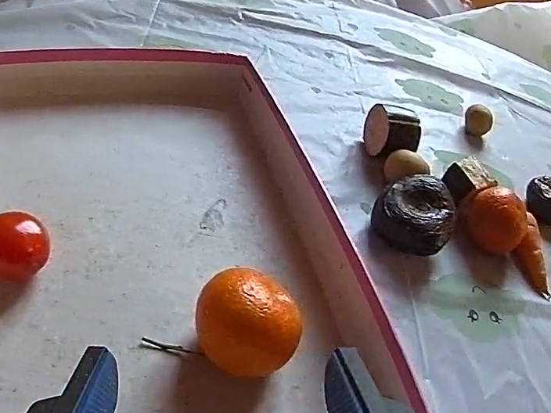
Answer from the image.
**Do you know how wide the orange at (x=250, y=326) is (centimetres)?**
3.7 centimetres

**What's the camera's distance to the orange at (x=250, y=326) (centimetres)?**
15.9 centimetres

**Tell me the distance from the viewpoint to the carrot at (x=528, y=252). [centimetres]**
25.1 centimetres

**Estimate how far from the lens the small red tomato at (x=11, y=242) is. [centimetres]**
17.4 centimetres

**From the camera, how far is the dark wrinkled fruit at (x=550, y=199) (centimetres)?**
28.0 centimetres

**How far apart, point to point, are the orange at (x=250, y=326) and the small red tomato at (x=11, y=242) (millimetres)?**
96 millimetres

